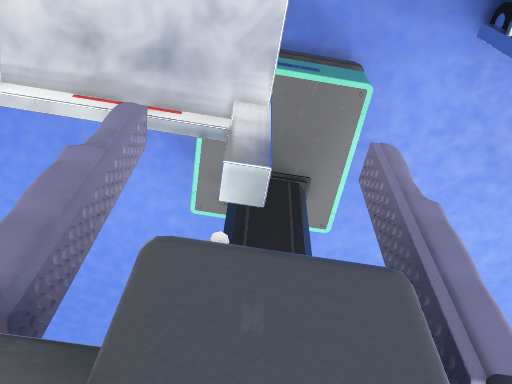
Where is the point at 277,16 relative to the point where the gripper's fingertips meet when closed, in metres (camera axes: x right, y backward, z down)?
(0.018, -0.212, -0.130)

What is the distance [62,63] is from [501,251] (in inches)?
62.94

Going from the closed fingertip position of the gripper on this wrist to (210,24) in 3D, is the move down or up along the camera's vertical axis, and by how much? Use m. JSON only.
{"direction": "up", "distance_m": 0.125}

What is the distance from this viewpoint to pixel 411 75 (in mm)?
1268

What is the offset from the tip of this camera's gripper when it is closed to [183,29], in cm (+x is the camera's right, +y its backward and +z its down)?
(-6.3, -22.0, -12.2)

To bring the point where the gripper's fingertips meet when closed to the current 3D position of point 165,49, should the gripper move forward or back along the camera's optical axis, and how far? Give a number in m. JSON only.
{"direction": "forward", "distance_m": 0.230}

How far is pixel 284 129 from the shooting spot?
1.105 meters

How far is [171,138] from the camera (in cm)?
139.5

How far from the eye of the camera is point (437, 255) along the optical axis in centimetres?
11.0

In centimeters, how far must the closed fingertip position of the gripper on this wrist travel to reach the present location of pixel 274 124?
94.3

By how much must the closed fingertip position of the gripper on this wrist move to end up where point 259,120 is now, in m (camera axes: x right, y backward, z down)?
(0.003, -0.223, -0.044)

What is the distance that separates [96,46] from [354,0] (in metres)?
0.942

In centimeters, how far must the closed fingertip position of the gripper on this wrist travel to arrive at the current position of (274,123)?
94.2

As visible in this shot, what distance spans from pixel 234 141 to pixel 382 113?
1.073 metres

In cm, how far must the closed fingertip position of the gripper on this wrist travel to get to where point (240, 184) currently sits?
16.3

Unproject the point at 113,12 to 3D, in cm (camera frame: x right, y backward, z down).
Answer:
(-12.1, -38.3, -15.2)

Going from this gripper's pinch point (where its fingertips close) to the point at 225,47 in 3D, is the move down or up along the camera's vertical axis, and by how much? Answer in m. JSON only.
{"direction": "up", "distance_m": 0.108}

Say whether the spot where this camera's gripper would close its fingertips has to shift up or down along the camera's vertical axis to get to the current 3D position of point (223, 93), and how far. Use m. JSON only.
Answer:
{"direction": "up", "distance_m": 0.073}

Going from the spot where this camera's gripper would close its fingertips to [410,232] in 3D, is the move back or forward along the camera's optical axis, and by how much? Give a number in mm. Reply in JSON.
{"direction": "back", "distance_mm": 49}

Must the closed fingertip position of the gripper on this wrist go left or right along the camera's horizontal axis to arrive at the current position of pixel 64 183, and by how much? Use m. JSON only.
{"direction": "left", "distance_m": 0.047}
